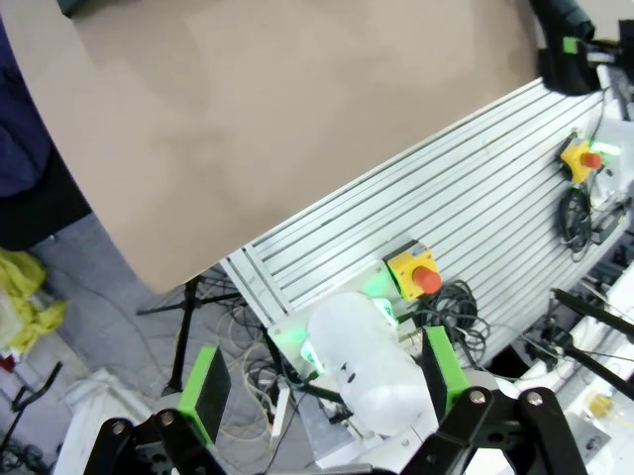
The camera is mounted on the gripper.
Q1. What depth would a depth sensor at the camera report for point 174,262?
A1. Depth: 41.4 cm.

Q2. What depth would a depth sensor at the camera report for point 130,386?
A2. Depth: 142.2 cm.

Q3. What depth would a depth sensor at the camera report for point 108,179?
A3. Depth: 36.3 cm.

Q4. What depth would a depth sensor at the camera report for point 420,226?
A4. Depth: 65.1 cm.

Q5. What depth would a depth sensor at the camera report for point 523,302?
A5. Depth: 79.4 cm.

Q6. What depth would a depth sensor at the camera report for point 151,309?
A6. Depth: 134.8 cm.

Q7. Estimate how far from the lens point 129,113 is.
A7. I'd estimate 34.8 cm.

